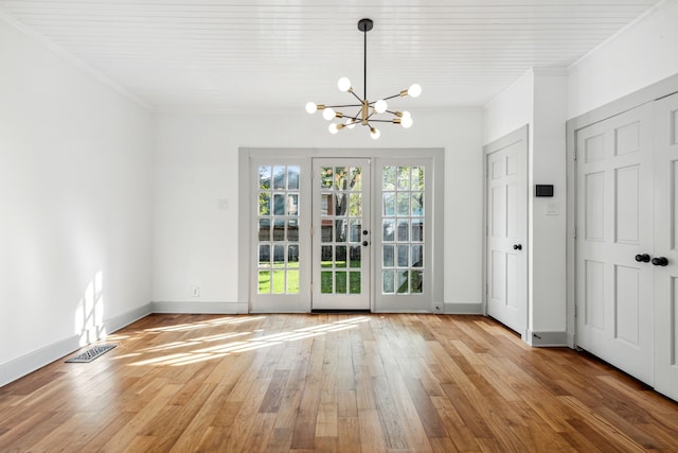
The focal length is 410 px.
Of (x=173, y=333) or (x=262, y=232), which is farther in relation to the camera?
(x=262, y=232)

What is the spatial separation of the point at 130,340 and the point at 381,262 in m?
3.08

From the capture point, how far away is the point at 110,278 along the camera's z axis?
4465mm

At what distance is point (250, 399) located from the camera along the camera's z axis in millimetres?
2764

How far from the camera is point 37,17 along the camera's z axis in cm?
303

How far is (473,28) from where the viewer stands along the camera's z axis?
3211mm

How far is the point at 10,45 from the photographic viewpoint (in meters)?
3.06

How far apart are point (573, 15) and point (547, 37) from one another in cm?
36

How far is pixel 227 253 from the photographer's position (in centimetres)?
538

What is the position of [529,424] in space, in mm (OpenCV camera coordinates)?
(1130, 1177, 2412)

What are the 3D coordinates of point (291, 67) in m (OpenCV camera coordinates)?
(-0.46, -1.55, 3.96)

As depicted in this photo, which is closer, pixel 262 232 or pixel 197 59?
pixel 197 59

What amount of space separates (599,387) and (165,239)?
4948mm

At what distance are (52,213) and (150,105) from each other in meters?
2.29

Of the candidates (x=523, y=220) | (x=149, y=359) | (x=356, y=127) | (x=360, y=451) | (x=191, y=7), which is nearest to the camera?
(x=360, y=451)

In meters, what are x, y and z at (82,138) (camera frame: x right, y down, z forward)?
(-2.49, -0.85, 3.93)

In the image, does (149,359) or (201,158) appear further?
(201,158)

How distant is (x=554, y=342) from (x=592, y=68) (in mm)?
2587

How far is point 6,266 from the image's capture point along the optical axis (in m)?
3.01

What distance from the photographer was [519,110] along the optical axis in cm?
435

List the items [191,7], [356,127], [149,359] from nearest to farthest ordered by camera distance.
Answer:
[191,7], [149,359], [356,127]

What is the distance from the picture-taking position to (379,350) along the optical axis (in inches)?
151

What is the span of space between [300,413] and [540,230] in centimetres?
290
